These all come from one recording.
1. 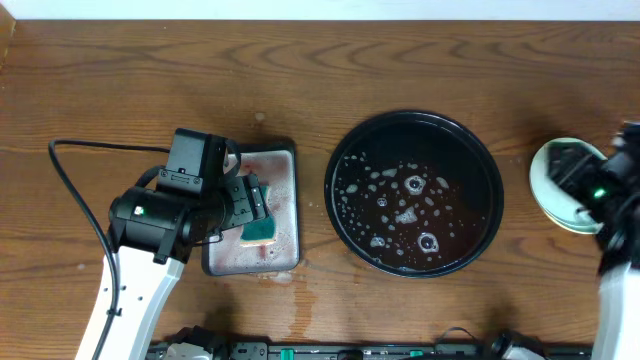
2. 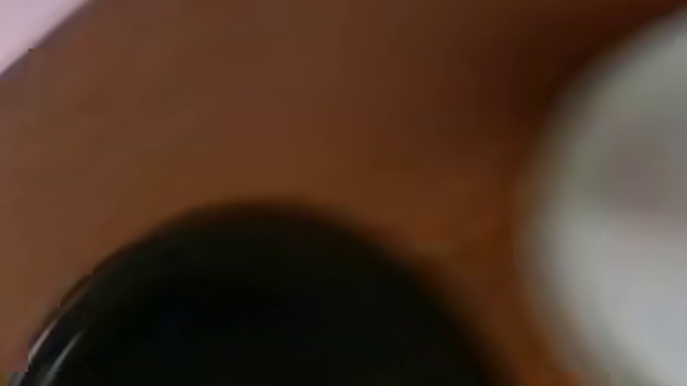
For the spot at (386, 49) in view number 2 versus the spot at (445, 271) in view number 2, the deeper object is the spot at (386, 49) in view number 2.
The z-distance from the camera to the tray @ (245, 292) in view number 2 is 369 mm.
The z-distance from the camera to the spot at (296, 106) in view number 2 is 408 mm.
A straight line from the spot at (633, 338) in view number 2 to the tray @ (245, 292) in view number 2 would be 196 mm long.
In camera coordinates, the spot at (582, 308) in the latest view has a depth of 299 mm.
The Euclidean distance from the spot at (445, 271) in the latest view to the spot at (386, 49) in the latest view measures 139 mm.
